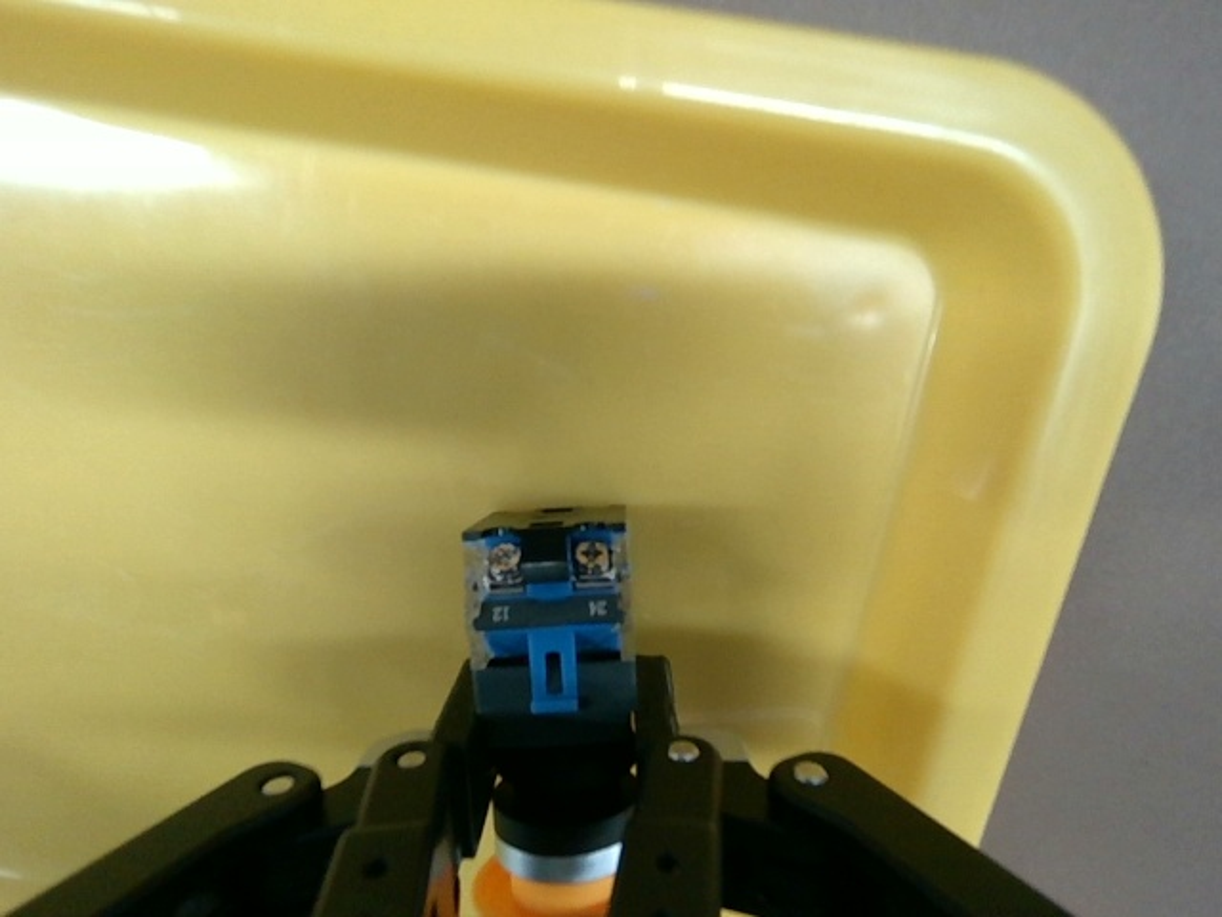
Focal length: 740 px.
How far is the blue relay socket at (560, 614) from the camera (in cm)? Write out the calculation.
True size ≈ 2.7 cm
Edges: (466, 620), (628, 611)
Size in pixels = √((628 − 466)² + (620 − 611)²) = 162 px
Distance from the camera = focal length × true size ÷ size in pixels = 740 × 2.7 ÷ 162 = 12.3 cm
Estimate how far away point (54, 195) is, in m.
0.149
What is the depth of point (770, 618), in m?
0.156
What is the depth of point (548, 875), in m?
0.127
